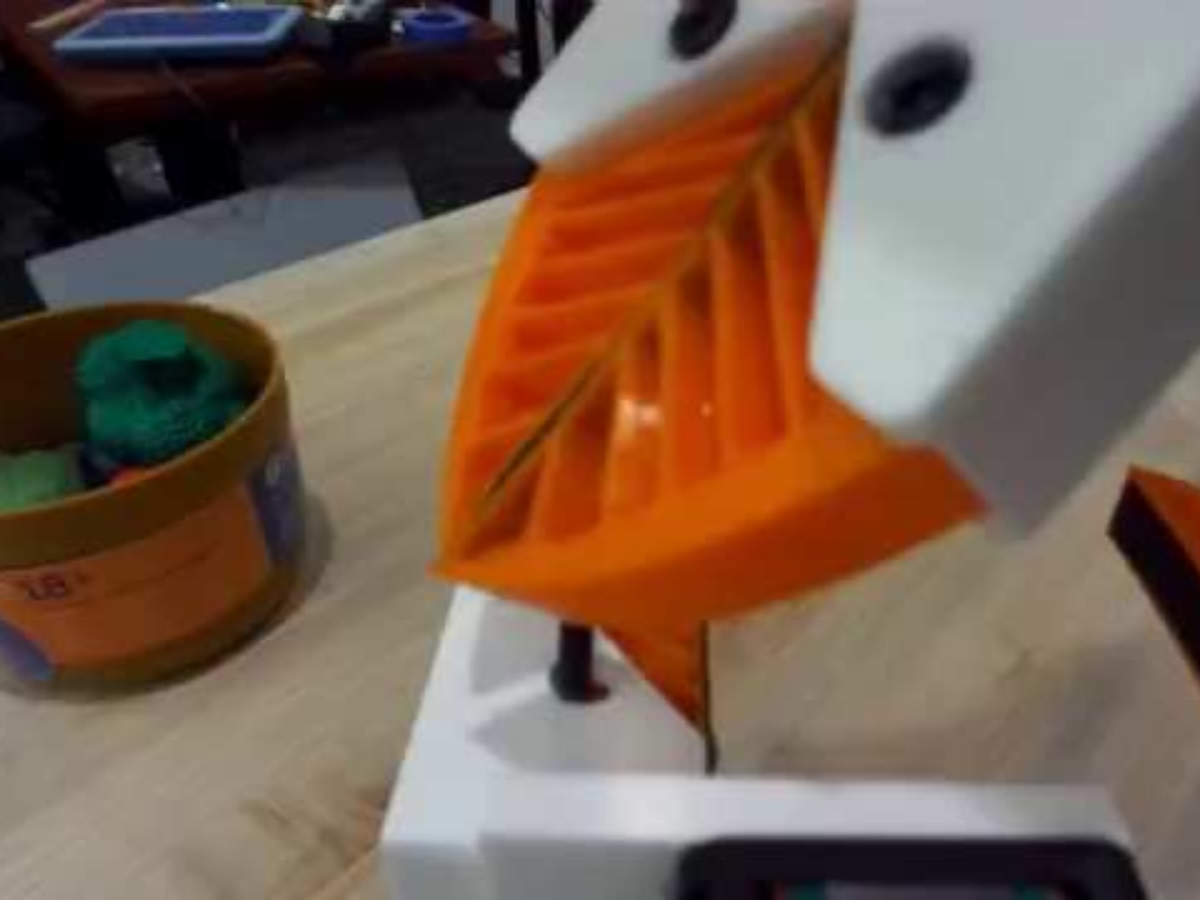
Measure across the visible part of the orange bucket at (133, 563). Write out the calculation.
True size ≈ 15.8 cm
Edge pixels: (88, 305), (115, 689)
Apparent size = √((115 − 88)² + (689 − 305)²) = 385 px
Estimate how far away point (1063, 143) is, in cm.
8.5
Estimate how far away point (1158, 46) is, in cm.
8.2
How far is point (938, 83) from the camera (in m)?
0.098
